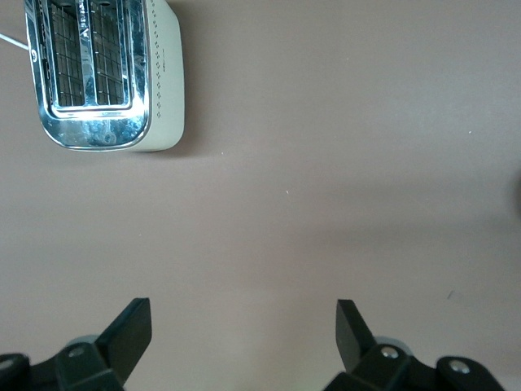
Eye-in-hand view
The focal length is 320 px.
If you want to line up with the toaster, is it a left or a right move? left
Estimate the distance from the camera to the toaster. (Unit: millimeters) Leave out the unit. 426
